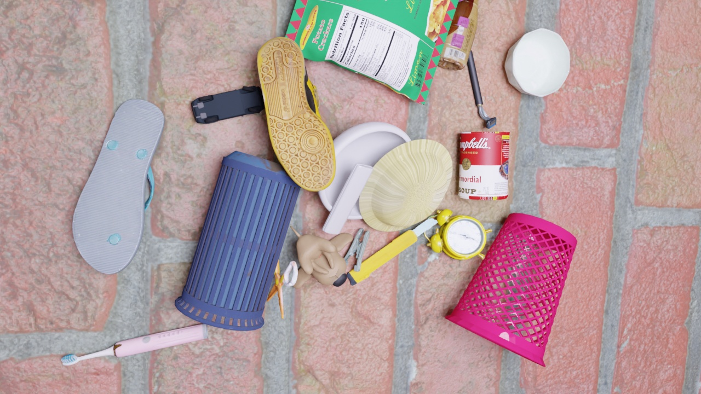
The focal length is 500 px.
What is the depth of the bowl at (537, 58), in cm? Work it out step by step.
Edge pixels: (540, 28), (540, 97)
True size parallel to the image plane ~ 12.5 cm
Size in pixels = 97 - 28 = 69 px
Distance = focal length * true size / size in pixels = 500 * 12.5 / 69 = 90.6 cm
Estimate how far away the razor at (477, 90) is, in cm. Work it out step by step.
Edge pixels: (468, 56), (493, 126)
True size parallel to the image plane ~ 13.6 cm
Size in pixels = sqrt((493 - 468)**2 + (126 - 56)**2) = 74 px
Distance = focal length * true size / size in pixels = 500 * 13.6 / 74 = 91.9 cm
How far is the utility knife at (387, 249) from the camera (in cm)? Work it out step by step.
Edge pixels: (349, 281), (434, 218)
True size parallel to the image plane ~ 18.9 cm
Size in pixels = sqrt((434 - 349)**2 + (281 - 218)**2) = 106 px
Distance = focal length * true size / size in pixels = 500 * 18.9 / 106 = 89.2 cm
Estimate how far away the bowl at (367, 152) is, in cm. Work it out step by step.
Edge pixels: (384, 122), (329, 211)
True size parallel to the image plane ~ 17.4 cm
Size in pixels = sqrt((384 - 329)**2 + (211 - 122)**2) = 105 px
Distance = focal length * true size / size in pixels = 500 * 17.4 / 105 = 82.9 cm
